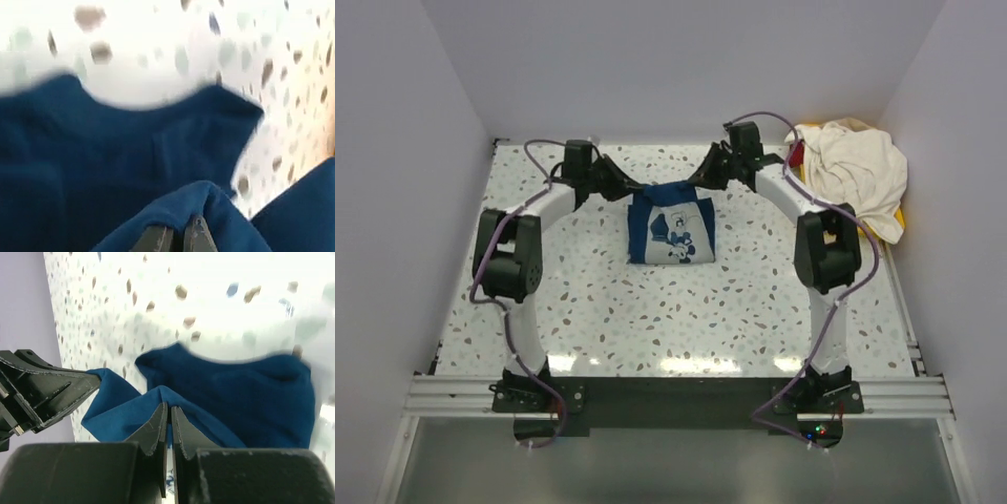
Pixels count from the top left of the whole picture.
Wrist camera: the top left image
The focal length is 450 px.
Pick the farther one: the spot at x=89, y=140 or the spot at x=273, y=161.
The spot at x=273, y=161.
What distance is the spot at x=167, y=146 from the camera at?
0.291 m.
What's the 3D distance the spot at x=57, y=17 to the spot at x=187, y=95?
0.115 m.
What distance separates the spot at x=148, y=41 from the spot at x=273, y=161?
0.212 m.
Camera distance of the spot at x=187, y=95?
0.314 m.
